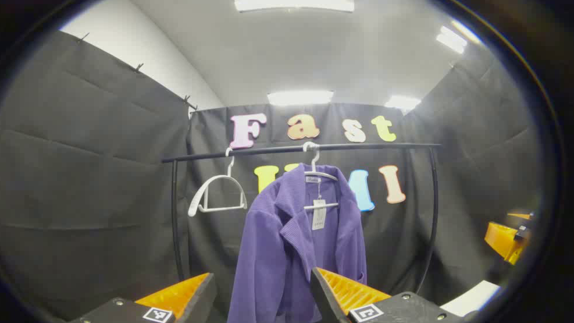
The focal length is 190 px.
pixel (125, 205) depth - 0.657 m
pixel (165, 93) camera range - 1.110 m
point-to-point distance pixel (279, 250)–pixel (346, 57) - 2.618 m
range delta pixel (346, 57) minus pixel (224, 192) - 0.871 m
sensor-to-pixel (279, 250) distance - 0.351 m
